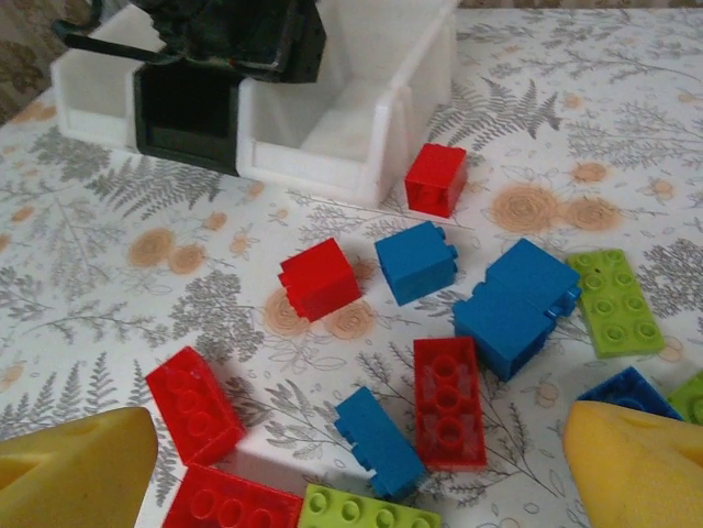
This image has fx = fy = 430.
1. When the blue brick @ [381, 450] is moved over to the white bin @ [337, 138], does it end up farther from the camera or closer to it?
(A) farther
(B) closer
A
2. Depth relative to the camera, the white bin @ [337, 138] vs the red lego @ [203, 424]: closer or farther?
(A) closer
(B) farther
B
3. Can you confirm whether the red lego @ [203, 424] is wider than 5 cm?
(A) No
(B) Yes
A
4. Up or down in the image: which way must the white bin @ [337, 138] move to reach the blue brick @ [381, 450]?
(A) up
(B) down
B
